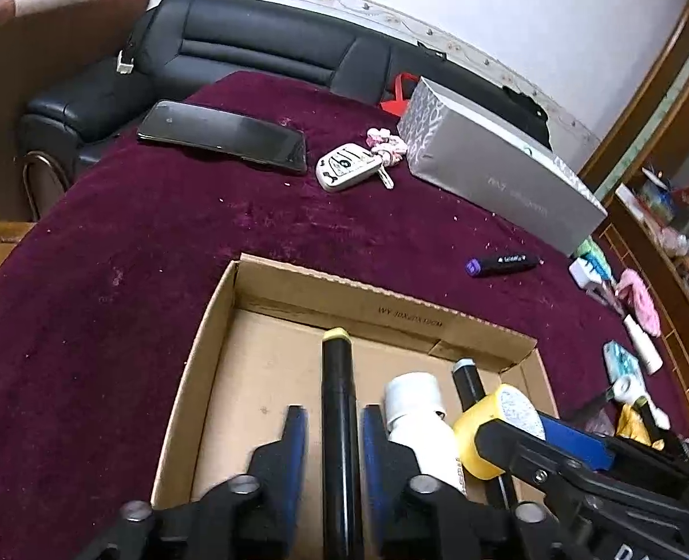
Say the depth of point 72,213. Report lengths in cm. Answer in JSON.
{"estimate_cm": 17.6}
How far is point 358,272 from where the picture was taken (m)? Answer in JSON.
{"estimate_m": 0.244}
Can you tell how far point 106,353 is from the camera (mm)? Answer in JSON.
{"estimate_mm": 135}
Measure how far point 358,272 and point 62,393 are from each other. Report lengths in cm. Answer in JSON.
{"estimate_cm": 19.5}
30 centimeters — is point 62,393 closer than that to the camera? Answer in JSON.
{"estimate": true}
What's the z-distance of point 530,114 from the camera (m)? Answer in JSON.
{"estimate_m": 1.282}
